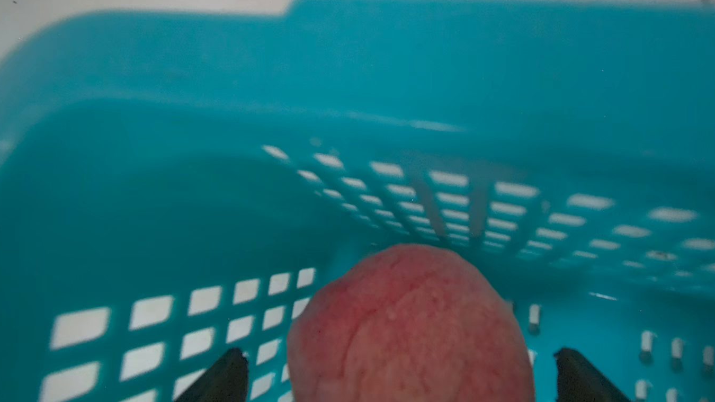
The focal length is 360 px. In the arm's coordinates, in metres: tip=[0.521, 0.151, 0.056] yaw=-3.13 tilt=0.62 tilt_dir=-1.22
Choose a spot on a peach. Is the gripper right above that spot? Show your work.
Peach: pixel (411, 374)
Going straight down, the gripper lands at: (398, 370)
Error right in the image ≈ 0.008 m
Error up in the image ≈ 0.007 m
Image right, in the arm's axes = (cos(yaw), sin(yaw)) = (cos(-3.13), sin(-3.13)) = (-1.000, -0.012)
Image up, in the arm's axes = (-sin(yaw), cos(yaw)) = (0.012, -1.000)
Move = error right · image right + error up · image up = 0.008 · (-1.000, -0.012) + 0.007 · (0.012, -1.000) = (-0.008, -0.007) m
New position = tip + move = (0.521, 0.151) + (-0.008, -0.007) = (0.513, 0.144) m
Distance to move = √((-0.008)² + (-0.007)²) = 0.011 m
Lined up (within 0.02 m)? 0.011 < 0.02, so yes
